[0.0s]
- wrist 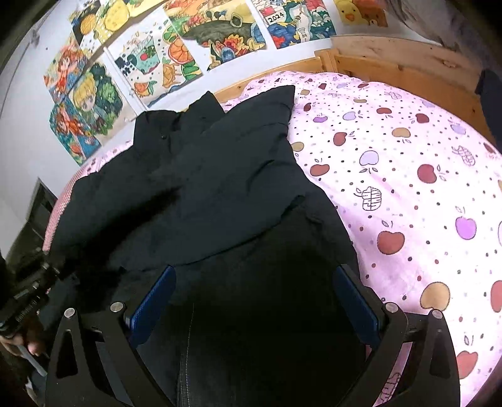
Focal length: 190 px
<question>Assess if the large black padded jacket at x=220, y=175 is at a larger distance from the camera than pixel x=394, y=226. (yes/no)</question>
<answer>yes</answer>
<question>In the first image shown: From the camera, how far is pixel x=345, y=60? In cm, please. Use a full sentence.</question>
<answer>The camera is separated from pixel x=345, y=60 by 40.2 cm.</answer>
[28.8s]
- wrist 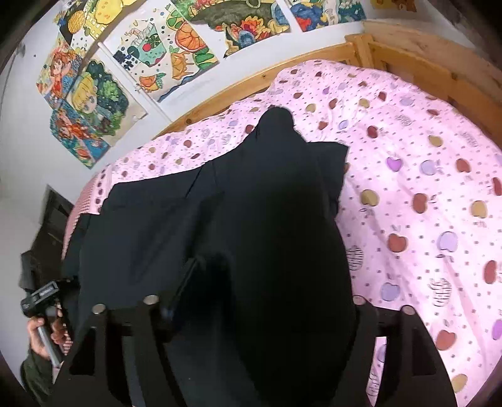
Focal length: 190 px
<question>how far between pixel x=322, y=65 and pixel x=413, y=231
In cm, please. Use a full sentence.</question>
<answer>The distance from pixel x=322, y=65 to pixel x=413, y=231 is 36.6 cm.</answer>
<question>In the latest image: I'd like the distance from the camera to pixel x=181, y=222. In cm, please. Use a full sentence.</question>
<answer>By my estimate, pixel x=181, y=222 is 15.2 cm from the camera.</answer>
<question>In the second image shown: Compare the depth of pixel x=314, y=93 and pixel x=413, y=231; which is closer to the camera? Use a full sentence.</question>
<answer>Checking pixel x=314, y=93 against pixel x=413, y=231, the one with less depth is pixel x=413, y=231.</answer>
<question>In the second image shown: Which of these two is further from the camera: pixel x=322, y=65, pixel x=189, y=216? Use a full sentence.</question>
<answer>Out of pixel x=322, y=65 and pixel x=189, y=216, the one further from the camera is pixel x=322, y=65.</answer>
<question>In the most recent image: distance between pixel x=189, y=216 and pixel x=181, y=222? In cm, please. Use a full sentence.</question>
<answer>Pixel x=189, y=216 and pixel x=181, y=222 sit about 0.8 cm from each other.</answer>
